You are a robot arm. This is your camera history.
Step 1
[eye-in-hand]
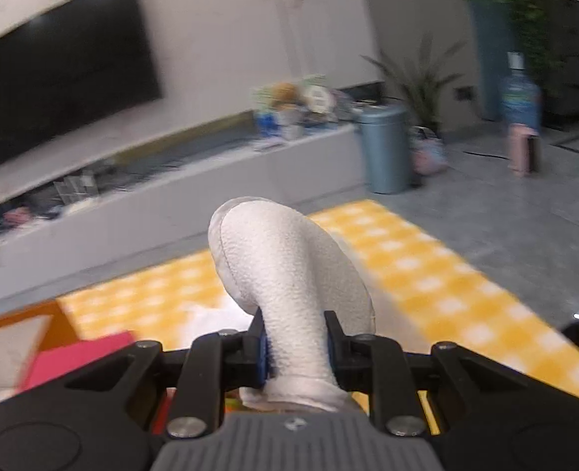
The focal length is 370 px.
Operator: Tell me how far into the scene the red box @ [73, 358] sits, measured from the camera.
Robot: Around 0.3m
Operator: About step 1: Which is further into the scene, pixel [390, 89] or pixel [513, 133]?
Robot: Pixel [390, 89]
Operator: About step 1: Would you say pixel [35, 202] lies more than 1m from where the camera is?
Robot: Yep
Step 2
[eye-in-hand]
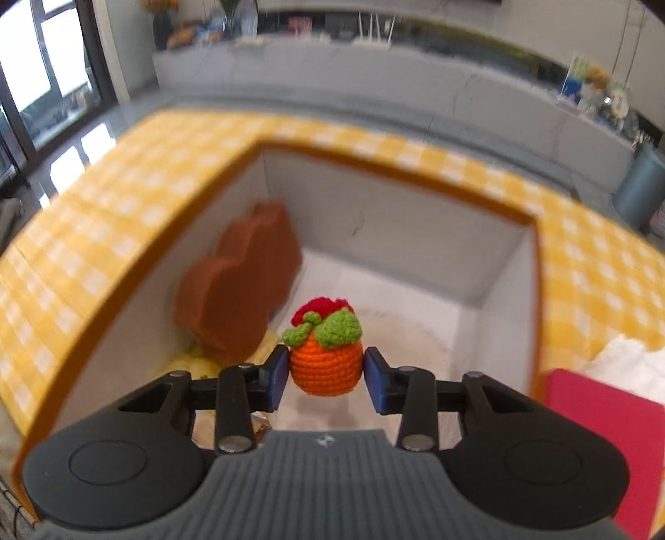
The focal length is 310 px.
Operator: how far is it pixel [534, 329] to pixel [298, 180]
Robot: Around 0.2m
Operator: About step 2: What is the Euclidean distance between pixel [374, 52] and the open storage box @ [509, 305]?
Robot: Around 1.5m
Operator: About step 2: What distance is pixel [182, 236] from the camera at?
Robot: Around 0.2m
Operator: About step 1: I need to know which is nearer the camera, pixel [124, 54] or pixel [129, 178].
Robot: Pixel [124, 54]
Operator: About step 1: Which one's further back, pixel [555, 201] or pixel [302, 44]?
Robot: Pixel [302, 44]
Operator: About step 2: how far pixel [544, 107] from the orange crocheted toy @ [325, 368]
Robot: Around 1.6m
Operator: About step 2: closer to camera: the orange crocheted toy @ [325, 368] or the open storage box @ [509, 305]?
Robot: The orange crocheted toy
